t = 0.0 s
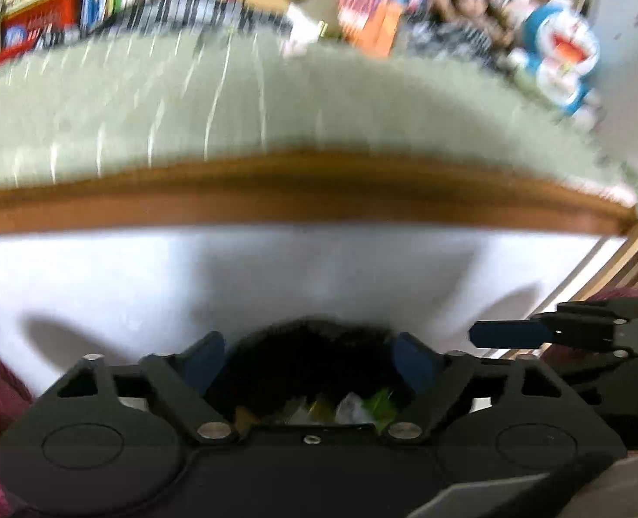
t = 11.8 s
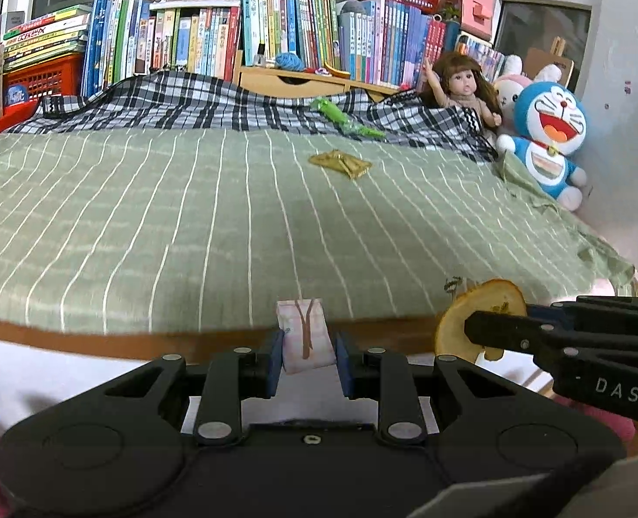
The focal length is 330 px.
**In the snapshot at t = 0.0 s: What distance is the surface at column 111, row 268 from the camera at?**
25.1 cm

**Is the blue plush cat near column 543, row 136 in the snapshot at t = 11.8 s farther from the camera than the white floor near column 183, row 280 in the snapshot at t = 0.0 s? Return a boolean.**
True

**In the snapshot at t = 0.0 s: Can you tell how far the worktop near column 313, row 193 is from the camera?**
20.1 cm

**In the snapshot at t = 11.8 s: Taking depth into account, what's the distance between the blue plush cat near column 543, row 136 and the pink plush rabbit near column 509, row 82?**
21.8 cm

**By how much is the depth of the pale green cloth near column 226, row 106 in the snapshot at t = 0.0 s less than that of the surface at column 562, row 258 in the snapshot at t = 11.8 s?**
15.4 cm

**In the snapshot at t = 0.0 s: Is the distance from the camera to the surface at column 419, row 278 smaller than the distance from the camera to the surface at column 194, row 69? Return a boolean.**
False

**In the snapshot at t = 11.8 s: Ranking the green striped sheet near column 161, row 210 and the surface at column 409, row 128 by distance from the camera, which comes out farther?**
The surface at column 409, row 128

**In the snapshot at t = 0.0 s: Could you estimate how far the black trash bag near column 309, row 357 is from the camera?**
37.8 cm

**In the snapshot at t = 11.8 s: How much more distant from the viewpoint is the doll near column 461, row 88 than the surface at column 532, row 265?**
31.1 cm

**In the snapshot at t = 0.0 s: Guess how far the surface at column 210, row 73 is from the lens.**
22.2 cm

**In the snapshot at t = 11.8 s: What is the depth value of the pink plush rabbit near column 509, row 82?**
59.9 cm

